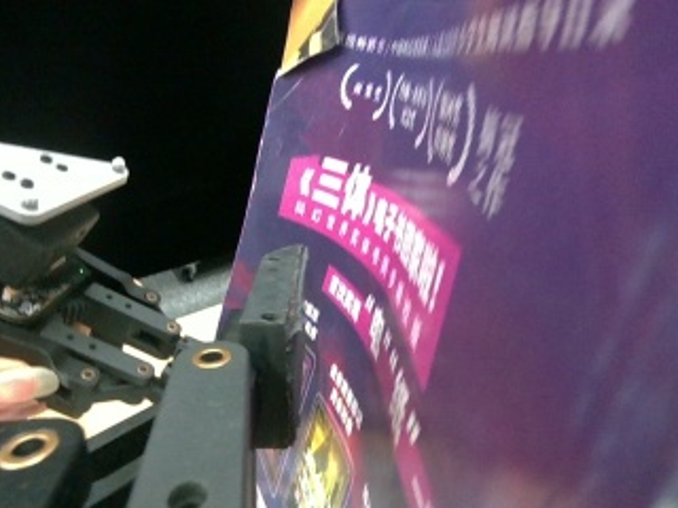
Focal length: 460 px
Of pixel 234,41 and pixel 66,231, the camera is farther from pixel 234,41.
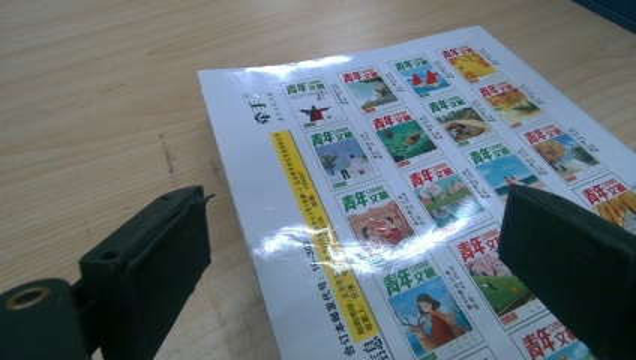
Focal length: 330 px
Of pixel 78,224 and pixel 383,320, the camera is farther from pixel 78,224.
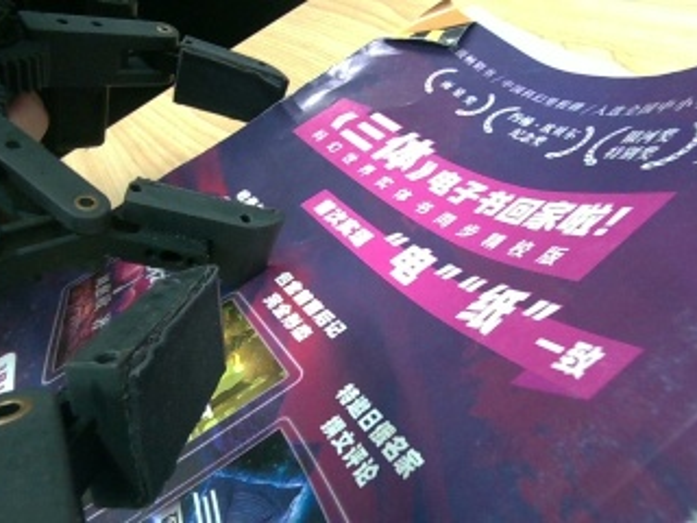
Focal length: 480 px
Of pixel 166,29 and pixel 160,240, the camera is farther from pixel 166,29.
